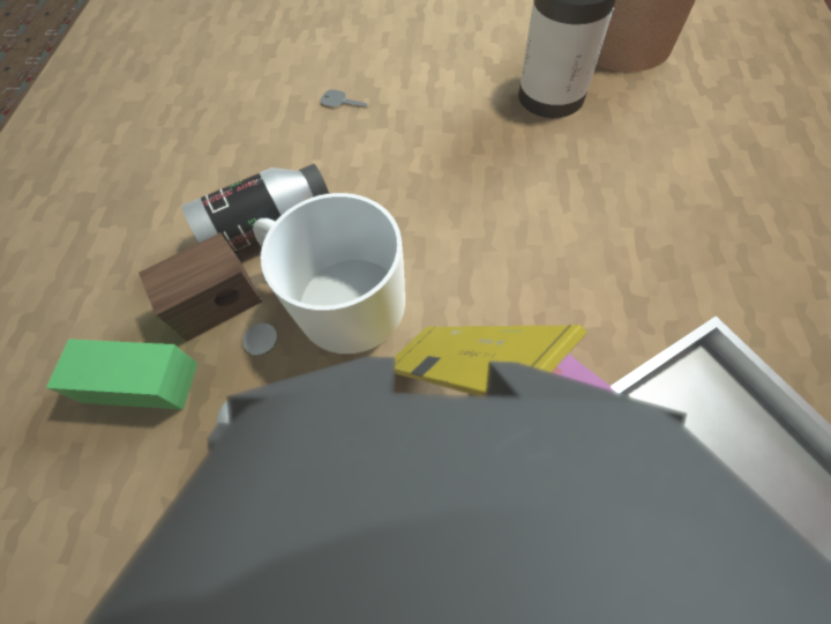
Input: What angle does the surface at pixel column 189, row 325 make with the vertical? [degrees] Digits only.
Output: 0
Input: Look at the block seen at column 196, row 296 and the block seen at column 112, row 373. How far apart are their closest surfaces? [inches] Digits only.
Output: 0.7
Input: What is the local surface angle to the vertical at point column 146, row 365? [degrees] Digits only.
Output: 90
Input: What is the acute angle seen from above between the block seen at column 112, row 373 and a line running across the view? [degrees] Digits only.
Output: 4
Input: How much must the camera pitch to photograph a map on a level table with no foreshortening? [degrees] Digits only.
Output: 28
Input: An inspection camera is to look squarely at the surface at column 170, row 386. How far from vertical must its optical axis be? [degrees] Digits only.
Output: 90
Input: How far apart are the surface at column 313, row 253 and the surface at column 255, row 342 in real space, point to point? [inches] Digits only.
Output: 3.1
